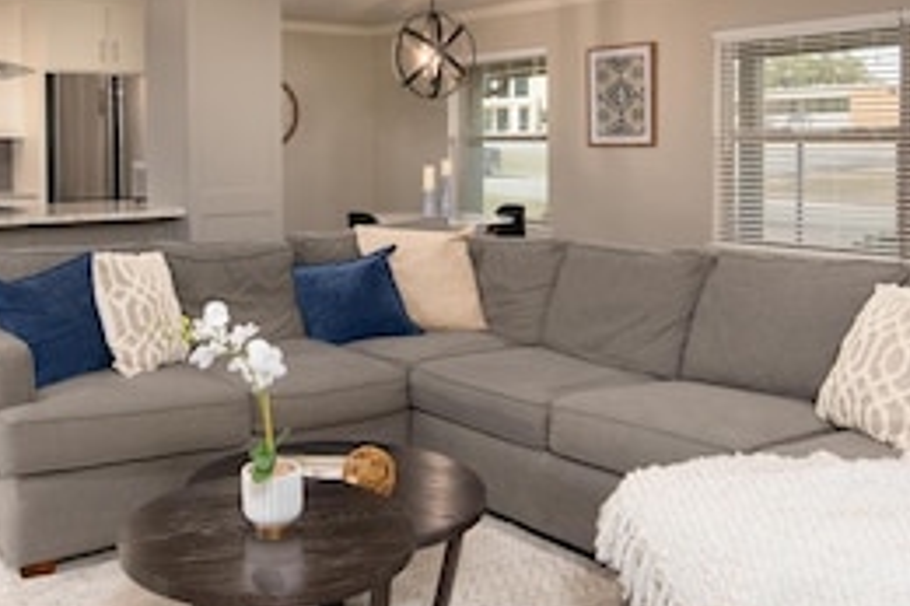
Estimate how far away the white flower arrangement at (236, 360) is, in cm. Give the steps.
Edges: (186, 320), (275, 464)
Physical size ≈ 36.9 cm
Size in pixels = sqrt((275 - 186)^2 + (464 - 320)^2) = 169 px
Focal length ≈ 1020 px
Distance from the camera = focal length * physical size / size in pixels = 1020 * 36.9 / 169 = 222.7 cm
